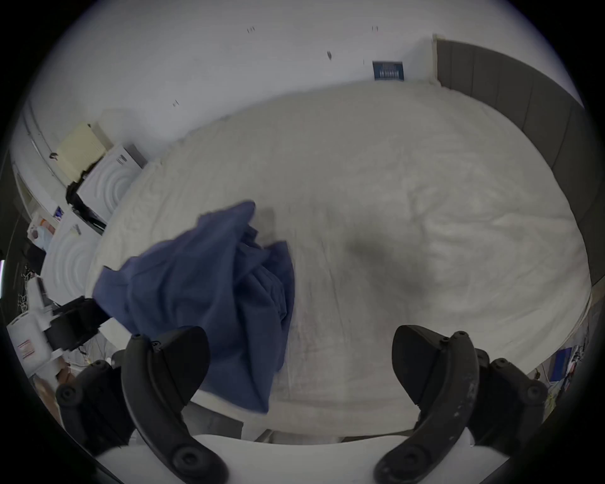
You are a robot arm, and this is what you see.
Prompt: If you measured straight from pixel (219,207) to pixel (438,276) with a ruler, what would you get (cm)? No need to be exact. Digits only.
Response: 38

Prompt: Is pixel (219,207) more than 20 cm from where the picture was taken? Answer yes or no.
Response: Yes

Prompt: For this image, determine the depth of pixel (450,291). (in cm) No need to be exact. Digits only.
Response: 15

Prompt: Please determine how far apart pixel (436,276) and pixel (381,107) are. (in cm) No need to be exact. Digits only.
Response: 49

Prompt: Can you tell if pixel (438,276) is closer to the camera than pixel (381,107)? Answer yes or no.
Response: Yes

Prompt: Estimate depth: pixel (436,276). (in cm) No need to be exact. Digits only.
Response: 17

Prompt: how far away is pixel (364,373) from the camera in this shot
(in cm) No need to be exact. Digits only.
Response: 14

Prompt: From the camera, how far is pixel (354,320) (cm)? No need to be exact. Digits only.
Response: 18

